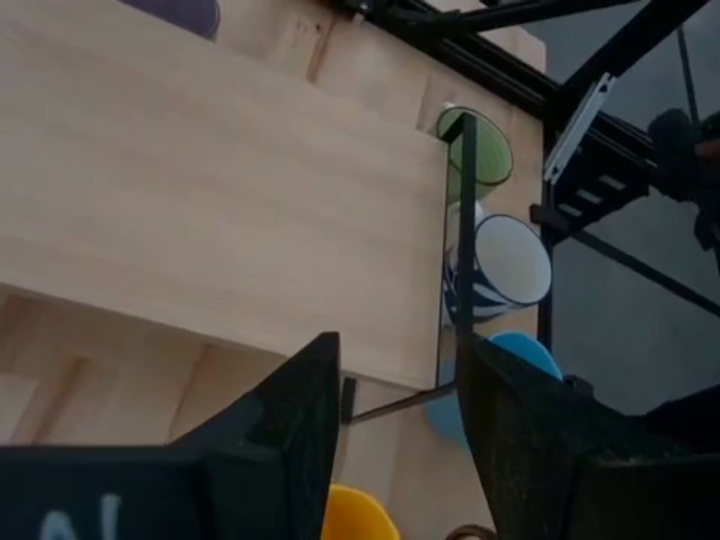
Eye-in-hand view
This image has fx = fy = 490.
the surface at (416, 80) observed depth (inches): 24.6
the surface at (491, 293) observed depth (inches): 15.9
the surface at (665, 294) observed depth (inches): 81.6
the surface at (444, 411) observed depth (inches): 16.5
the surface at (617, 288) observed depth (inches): 76.6
